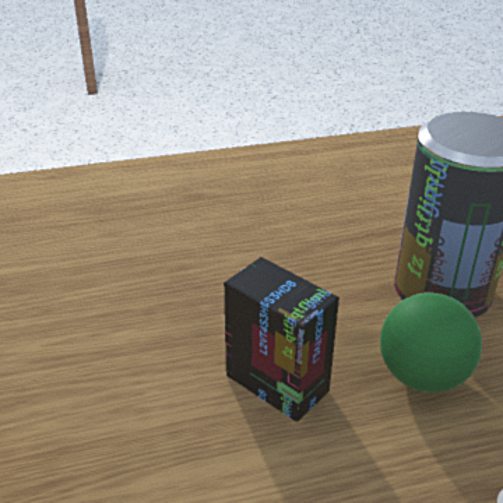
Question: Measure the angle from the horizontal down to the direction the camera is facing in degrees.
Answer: 37°

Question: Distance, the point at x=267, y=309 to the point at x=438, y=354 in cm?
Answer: 10 cm

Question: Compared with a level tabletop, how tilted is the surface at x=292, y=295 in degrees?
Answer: 0°

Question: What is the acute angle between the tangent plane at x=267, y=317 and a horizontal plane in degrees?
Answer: 90°

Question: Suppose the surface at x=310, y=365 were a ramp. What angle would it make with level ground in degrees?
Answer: 90°

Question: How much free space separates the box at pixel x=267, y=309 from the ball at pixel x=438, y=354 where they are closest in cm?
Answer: 3 cm

